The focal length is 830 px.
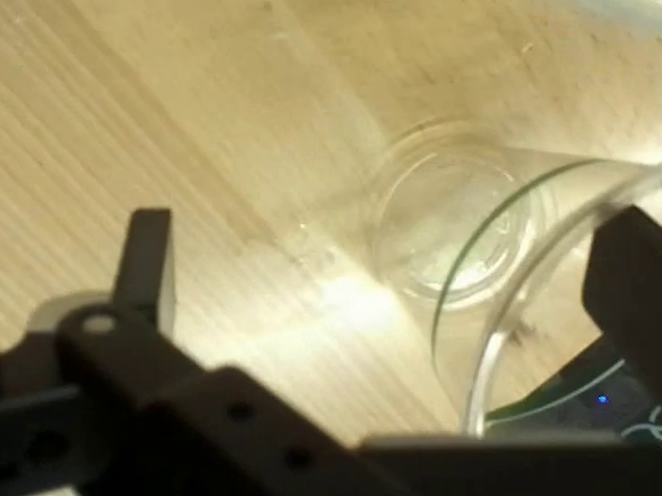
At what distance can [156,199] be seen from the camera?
0.23m

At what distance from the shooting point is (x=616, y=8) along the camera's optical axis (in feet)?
0.39

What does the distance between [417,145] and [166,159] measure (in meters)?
0.07

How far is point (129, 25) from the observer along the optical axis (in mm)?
209

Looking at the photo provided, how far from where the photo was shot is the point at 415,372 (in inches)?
10.70

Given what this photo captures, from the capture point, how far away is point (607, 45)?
0.25 m

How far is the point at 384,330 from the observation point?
263 mm

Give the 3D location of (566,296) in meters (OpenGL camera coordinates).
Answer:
(0.075, -0.015, -0.278)

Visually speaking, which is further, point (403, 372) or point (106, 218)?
point (403, 372)

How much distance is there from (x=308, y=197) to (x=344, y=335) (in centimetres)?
4.7

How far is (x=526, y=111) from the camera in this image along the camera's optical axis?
0.25 meters

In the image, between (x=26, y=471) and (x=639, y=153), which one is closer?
(x=26, y=471)

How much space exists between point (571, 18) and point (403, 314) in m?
0.10

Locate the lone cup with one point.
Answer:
(485,290)

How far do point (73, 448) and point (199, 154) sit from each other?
12.6 cm

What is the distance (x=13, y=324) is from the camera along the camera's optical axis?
22.8cm

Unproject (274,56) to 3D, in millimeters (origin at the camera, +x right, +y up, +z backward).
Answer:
(-15, 52, -223)
